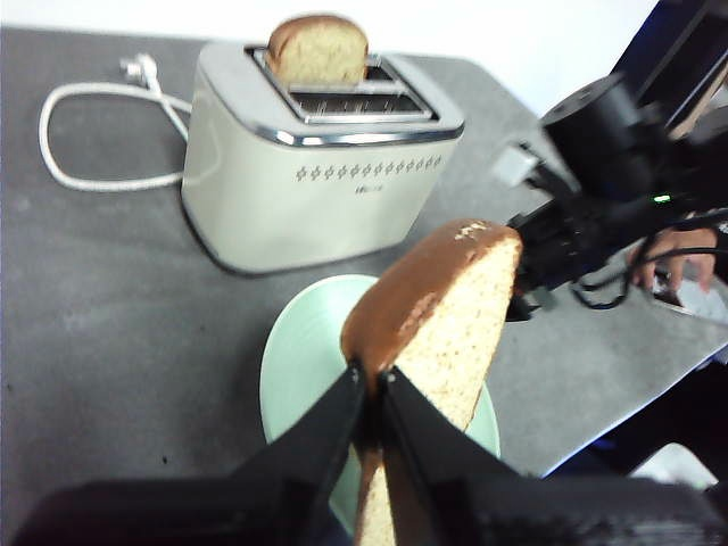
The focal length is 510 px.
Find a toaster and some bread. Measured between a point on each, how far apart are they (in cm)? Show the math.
Toaster: at (307, 175), depth ~ 42.9 cm
Bread: at (314, 48), depth ~ 46.7 cm
Gap across the image ~ 12.2 cm
Depth gap = 46.7 - 42.9 = 3.8 cm
Straight-line distance = sqrt(gap across the image**2 + depth gap**2) = sqrt(12.2**2 + 3.8**2) = 12.8 cm
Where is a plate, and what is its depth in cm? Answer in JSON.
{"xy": [304, 361], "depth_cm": 40.7}
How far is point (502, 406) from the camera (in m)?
0.534
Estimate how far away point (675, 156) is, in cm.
37.8
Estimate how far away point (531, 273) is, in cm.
42.5
